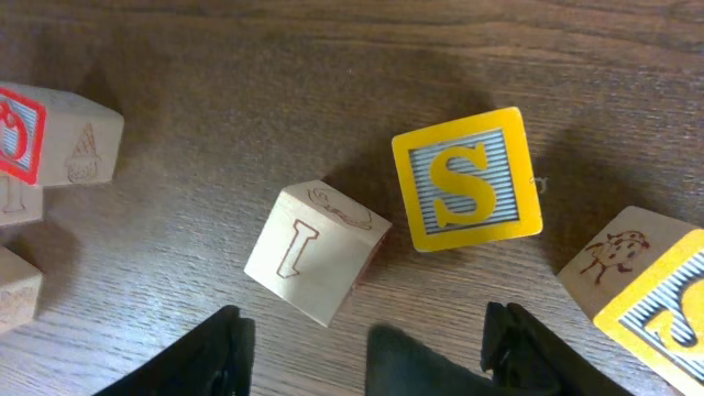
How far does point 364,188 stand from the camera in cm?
12.6

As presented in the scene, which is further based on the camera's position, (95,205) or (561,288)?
(95,205)

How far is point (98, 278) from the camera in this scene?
0.17 meters

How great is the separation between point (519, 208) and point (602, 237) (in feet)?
0.13

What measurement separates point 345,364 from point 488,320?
68 mm

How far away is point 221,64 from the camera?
137 millimetres

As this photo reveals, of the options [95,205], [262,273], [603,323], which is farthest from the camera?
[95,205]

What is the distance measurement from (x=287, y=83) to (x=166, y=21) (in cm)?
5.9

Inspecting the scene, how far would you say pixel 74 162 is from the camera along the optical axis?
0.451 feet

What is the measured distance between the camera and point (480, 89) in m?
0.11

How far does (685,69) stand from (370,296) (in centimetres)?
11.6

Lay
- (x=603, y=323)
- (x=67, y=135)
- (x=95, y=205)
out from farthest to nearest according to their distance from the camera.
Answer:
1. (x=95, y=205)
2. (x=67, y=135)
3. (x=603, y=323)

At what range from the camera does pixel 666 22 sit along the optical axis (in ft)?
0.32

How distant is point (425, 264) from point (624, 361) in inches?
2.64

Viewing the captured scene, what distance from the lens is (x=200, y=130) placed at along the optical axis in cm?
14.3

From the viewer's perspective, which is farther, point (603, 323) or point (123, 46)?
point (123, 46)

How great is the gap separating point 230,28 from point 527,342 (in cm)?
13.8

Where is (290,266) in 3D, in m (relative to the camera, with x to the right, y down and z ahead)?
(-0.016, 0.020, 0.101)

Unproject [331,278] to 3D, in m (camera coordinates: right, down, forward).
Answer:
(-0.005, 0.023, 0.098)

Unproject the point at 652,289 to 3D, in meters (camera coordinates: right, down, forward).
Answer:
(0.068, 0.021, 0.079)

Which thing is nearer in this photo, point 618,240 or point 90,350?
point 618,240

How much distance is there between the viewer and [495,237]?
3.41 inches

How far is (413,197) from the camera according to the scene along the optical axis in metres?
0.09
